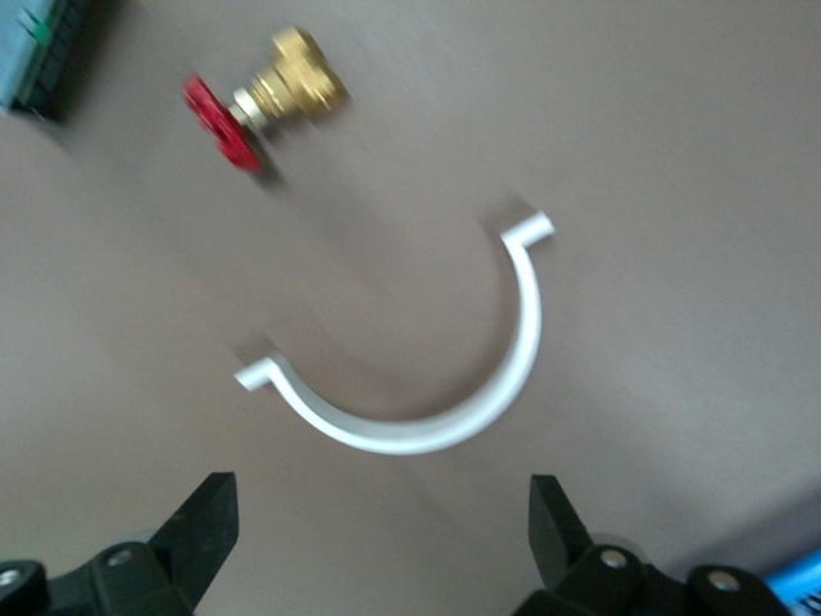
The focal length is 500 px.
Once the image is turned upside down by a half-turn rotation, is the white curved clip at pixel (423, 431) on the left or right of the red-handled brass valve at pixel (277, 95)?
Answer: left
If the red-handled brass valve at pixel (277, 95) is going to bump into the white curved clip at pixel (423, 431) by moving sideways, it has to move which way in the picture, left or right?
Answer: right
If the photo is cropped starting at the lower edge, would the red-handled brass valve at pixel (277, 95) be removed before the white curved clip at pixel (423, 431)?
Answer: no
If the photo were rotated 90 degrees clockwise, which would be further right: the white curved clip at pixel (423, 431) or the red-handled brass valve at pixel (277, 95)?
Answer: the red-handled brass valve
